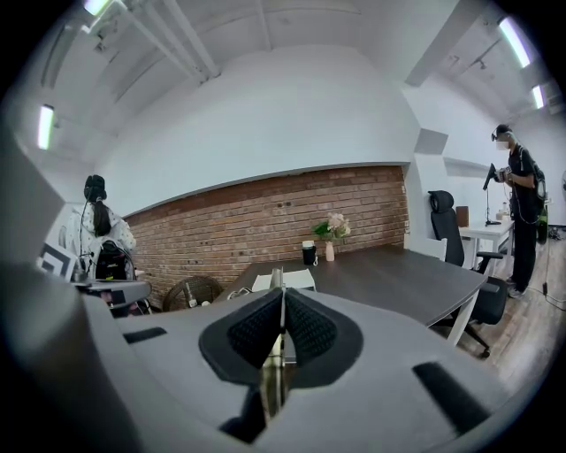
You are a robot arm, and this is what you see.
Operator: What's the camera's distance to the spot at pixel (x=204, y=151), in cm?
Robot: Looks like 95.6cm.
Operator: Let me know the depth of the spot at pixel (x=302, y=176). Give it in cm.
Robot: It's 103.1cm away.
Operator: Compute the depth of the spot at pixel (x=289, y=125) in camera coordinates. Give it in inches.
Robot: About 34.8in.
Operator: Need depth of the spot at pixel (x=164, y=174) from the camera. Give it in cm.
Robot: Its depth is about 100.7cm.
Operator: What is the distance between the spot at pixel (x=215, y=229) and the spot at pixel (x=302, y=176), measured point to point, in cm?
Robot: Roughly 88.2cm in a straight line.
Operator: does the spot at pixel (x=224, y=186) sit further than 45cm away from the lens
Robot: yes
